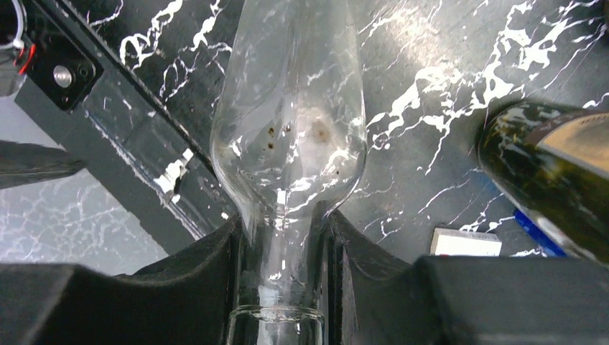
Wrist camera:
The spot at pixel (455, 167) is at a depth of 275 mm.
In the real scene, the spot at pixel (561, 169) and the wine bottle @ (287, 122) are separated by 141 mm, point to point.
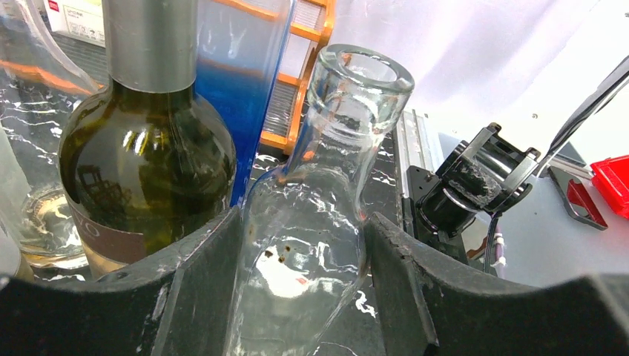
The spot at pixel (452, 26) is at a depth of 542 mm.
In the real scene, the spot at pixel (481, 30) and the spot at pixel (191, 50) are separated by 584 mm, point to point.
